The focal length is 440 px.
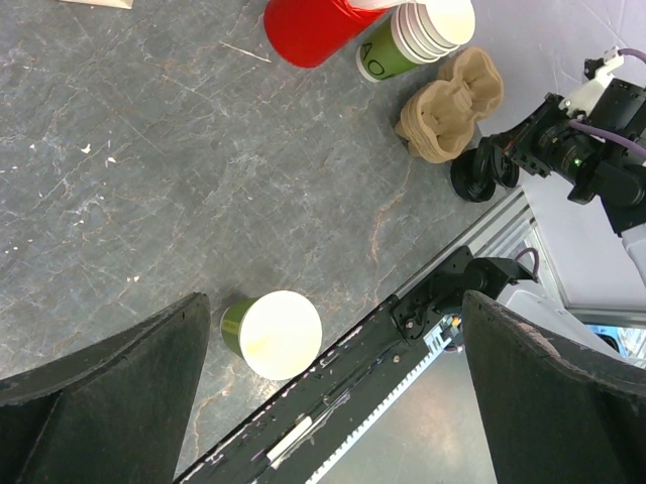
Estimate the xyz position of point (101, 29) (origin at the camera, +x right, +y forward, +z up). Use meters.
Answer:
(-0.238, 0.476, 0.229)

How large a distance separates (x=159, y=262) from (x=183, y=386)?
1.290ft

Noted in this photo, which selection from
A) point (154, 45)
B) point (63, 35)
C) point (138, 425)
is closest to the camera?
point (138, 425)

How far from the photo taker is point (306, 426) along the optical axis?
56.4 cm

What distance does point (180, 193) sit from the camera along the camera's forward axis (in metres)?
0.507

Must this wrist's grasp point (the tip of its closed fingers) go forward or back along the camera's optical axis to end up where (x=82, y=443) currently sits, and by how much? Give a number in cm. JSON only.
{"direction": "back", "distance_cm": 7.4}

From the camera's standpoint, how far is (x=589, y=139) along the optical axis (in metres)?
0.487

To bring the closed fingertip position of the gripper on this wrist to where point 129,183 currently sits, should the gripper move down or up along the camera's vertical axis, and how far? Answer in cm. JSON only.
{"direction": "up", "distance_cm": 8.3}

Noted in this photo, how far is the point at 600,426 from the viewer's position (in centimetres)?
6.7

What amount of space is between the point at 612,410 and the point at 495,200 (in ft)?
2.603

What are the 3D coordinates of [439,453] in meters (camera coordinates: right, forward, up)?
(0.185, 0.679, -0.335)

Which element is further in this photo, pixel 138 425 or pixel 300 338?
pixel 300 338

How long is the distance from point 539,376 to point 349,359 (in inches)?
21.11

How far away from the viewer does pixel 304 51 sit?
56.7cm

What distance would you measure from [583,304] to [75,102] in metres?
0.932

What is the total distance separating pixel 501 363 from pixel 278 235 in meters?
0.471

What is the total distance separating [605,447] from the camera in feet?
0.217

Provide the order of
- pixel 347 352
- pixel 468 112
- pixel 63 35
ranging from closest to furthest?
pixel 63 35, pixel 347 352, pixel 468 112

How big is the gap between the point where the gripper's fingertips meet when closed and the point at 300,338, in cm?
31.2

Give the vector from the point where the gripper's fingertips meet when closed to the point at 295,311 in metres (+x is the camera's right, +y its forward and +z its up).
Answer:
(-0.032, 0.299, -0.052)

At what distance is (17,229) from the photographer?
1.393 feet

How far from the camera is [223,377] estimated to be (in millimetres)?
516

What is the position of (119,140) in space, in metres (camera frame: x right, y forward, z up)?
(-0.219, 0.477, 0.109)

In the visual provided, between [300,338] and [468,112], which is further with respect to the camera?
[468,112]

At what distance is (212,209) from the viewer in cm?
52.5

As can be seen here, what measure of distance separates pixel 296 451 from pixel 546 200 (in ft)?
2.094

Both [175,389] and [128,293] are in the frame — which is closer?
[175,389]
